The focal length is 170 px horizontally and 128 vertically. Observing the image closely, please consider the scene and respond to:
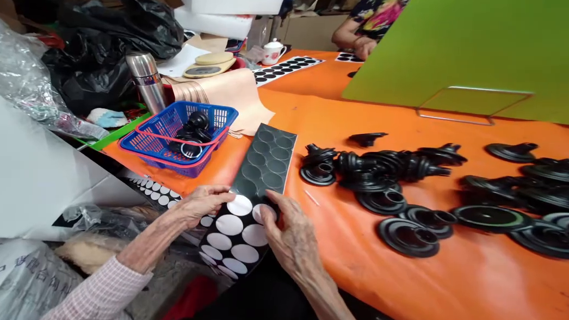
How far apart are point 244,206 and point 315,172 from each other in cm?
16.9

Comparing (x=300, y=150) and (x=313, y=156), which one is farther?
(x=300, y=150)

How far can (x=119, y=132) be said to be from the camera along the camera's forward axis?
30.7cm

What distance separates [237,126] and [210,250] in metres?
0.372

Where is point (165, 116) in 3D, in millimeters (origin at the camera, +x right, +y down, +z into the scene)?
(-265, -140, 331)

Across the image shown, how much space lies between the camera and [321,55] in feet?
2.992

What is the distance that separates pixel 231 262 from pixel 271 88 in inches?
26.88

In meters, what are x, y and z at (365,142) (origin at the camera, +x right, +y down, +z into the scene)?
(0.165, -0.053, 0.501)

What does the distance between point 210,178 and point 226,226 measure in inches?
4.78

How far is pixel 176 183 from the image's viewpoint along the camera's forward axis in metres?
0.299

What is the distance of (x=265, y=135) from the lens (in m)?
0.413

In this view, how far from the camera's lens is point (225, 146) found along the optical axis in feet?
1.307

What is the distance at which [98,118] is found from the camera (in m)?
0.279

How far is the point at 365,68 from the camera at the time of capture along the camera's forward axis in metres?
0.526

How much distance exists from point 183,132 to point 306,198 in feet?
1.096

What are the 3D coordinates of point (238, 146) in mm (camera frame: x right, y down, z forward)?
(-105, -43, 414)

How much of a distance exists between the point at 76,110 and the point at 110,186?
0.408 m

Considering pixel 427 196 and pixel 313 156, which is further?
pixel 427 196

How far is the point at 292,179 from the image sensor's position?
0.389 meters

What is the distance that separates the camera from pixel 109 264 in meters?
0.146
